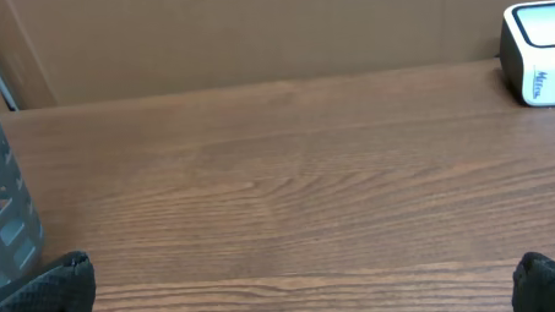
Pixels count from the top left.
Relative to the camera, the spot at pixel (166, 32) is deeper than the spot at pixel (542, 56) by two hundred six millimetres.
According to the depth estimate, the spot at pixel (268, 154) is four hundred forty-eight millimetres from the camera.
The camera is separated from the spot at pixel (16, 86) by seven hundred sixteen millimetres.
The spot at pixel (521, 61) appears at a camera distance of four hundred thirty-one millimetres.
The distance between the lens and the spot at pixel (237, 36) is six hundred ten millimetres.
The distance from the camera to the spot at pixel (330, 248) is three hundred sixteen millimetres.
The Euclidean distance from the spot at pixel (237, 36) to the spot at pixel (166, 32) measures one hundred thirteen millimetres.
